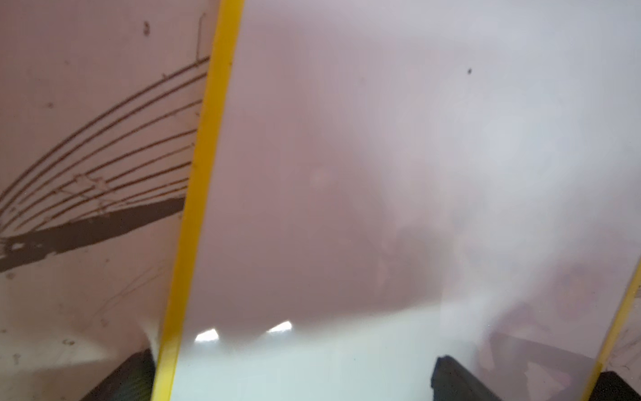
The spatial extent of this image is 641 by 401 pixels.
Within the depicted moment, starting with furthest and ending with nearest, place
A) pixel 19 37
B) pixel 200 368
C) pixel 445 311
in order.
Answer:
1. pixel 445 311
2. pixel 200 368
3. pixel 19 37

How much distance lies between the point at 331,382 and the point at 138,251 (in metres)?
0.082

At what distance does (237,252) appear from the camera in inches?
3.60

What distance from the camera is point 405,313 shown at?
0.390 ft

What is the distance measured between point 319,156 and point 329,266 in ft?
0.114

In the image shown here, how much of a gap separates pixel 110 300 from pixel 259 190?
0.052 metres

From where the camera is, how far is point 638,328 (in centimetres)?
17.6

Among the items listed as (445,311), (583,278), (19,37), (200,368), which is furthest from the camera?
(583,278)

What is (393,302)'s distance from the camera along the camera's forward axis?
0.380ft

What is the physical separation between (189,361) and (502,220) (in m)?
0.121

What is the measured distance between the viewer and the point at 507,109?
109 millimetres

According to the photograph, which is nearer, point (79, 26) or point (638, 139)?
point (79, 26)

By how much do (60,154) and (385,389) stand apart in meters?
0.134

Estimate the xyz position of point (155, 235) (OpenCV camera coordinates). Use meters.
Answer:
(-0.047, 0.009, 0.082)

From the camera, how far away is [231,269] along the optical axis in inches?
3.62

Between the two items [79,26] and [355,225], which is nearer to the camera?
[79,26]

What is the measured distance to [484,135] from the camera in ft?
0.358

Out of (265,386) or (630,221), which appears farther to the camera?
(630,221)

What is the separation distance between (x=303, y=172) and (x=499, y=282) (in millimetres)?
96

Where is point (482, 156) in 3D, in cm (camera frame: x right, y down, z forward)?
(5.6, -1.4, 11.1)

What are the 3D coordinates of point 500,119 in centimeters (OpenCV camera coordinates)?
(6.1, -2.6, 10.9)

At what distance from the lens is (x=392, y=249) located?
0.359ft

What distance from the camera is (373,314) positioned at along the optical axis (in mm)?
114
